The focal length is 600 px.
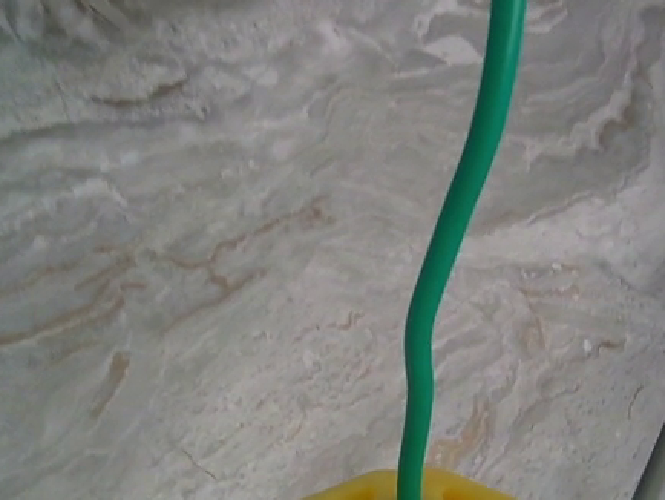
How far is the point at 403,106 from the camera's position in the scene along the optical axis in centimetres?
29.8

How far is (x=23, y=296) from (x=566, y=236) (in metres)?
0.240

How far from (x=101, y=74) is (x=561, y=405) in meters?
0.240

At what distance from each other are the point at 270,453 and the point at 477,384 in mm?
92

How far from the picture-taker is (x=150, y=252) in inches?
9.16

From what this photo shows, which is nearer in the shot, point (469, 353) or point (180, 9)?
point (469, 353)

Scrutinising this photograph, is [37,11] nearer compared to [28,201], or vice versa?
[28,201]

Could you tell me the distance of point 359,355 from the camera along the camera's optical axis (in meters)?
0.240

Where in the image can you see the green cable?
(466, 218)

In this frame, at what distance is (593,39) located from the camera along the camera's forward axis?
36.8 centimetres

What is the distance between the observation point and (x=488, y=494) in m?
0.078

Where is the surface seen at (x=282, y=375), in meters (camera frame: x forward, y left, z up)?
(0.228, 0.018, -0.047)

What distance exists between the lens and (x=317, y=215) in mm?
260

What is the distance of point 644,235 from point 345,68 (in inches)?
7.24

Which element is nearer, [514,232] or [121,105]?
[121,105]

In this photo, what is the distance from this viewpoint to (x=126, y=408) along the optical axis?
20.8 cm

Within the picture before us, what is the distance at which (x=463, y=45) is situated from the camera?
329 mm

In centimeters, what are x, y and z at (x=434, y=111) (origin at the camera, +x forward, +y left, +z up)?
(30.3, -5.2, 7.0)
